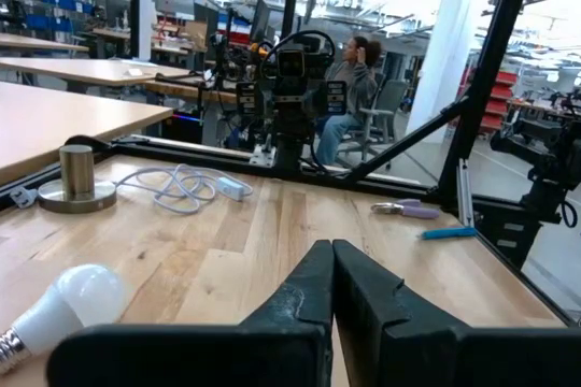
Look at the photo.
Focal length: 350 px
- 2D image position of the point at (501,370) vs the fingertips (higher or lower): Lower
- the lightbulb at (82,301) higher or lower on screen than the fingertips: Lower
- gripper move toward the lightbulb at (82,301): Left by 18.1cm, then down by 11.1cm, then forward by 12.4cm
